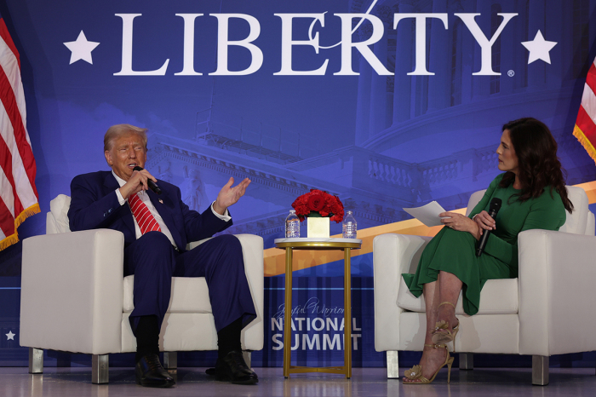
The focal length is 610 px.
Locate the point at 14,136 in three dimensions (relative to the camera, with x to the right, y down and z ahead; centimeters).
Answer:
(-173, -38, 372)

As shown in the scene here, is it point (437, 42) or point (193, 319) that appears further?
point (437, 42)

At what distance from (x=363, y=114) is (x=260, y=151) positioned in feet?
2.30

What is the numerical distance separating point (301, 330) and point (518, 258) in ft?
4.78

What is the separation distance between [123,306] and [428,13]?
2.67 meters

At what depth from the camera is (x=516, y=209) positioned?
272 centimetres

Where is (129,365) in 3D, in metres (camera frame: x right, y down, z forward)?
(-0.95, 0.95, 3.46)

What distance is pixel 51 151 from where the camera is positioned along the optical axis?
3.88 meters

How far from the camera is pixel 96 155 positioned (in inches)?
153

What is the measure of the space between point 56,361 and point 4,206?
0.97m

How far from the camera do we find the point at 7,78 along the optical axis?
147 inches

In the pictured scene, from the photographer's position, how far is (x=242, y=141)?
3885 mm

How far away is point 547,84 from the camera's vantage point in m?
3.83

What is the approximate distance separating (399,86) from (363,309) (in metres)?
1.44

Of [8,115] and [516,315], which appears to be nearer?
[516,315]

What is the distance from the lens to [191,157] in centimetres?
388

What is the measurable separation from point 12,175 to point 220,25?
5.27 ft

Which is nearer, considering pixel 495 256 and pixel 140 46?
pixel 495 256

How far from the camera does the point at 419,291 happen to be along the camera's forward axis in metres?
2.62

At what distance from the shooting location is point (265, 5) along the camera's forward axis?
3.98 meters

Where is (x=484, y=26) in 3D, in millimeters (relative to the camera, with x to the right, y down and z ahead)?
(1195, -1102, 3914)
